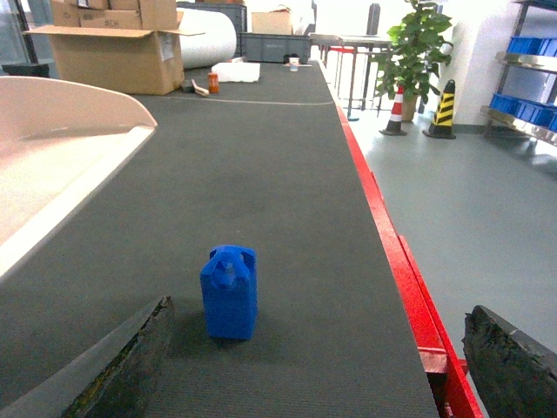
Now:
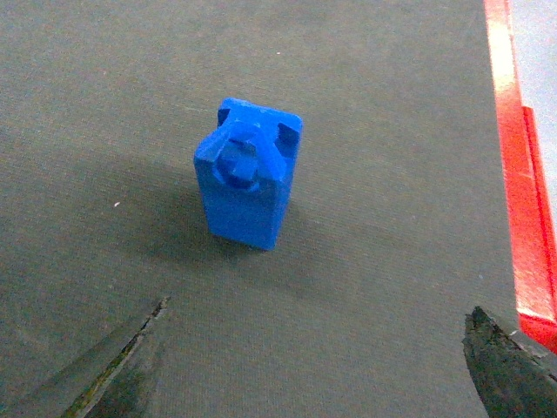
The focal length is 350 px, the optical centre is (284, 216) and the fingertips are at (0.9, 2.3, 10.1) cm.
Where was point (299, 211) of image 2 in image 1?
[265, 314]
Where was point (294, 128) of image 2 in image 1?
[251, 254]
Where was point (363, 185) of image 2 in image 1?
[304, 294]
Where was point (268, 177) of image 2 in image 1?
[241, 277]
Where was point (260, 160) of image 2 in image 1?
[235, 269]
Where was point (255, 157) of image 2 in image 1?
[232, 273]
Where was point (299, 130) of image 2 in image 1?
[254, 256]
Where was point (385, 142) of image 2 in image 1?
[313, 268]
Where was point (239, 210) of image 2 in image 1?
[227, 306]
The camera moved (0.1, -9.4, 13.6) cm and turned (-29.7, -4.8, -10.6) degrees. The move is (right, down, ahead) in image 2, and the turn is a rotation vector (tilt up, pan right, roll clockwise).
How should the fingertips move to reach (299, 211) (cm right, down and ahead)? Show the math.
Same point in image 1: (265, 314)
Lens distortion: small
Without the rotation = (265, 314) rotated by (29.7, 4.8, 10.6) degrees = (294, 127)
Shift in y = 127 - 211 = -84 px
Pixels from centre = 127 - 216 = -89 px
Depth = (focal length * move down - pixels from centre * move ahead) / shift = (350 * (-9.4) - (-89) * 13.6) / (-84) = (-3290 - (-1210.4)) / (-84) = -2079.6 / (-84) = 24.8 cm
Right of the camera = (x - centre x) * depth / focal length = (299 - 284) * 24.8 / 350 = 1.1 cm
Down from the camera = (y - centre y) * depth / focal length = (211 - 216) * 24.8 / 350 = -0.4 cm
From the fingertips = (right, down, depth) - fingertips = (1.1, -0.4, 24.8) - (0.9, 2.3, 10.1) = (0.2, -2.7, 14.7) cm
Would closing now pinch that exact spot? no
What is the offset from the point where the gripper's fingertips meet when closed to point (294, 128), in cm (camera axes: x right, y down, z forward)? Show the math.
Same point in image 1: (251, 254)
Lens distortion: small
Without the rotation = (251, 254) rotated by (29.7, 4.8, 10.6) degrees = (290, 60)
Shift in y = 60 - 128 = -68 px
Pixels from centre = 60 - 216 = -156 px
Depth = (focal length * move down - pixels from centre * move ahead) / shift = (350 * (-9.4) - (-156) * 13.6) / (-68) = (-3290 - (-2121.6)) / (-68) = -1168.4 / (-68) = 17.2 cm
Right of the camera = (x - centre x) * depth / focal length = (294 - 284) * 17.2 / 350 = 0.5 cm
Down from the camera = (y - centre y) * depth / focal length = (128 - 216) * 17.2 / 350 = -4.3 cm
From the fingertips = (right, down, depth) - fingertips = (0.5, -4.3, 17.2) - (0.9, 2.3, 10.1) = (-0.4, -6.6, 7.1) cm
Would closing now pinch that exact spot? no
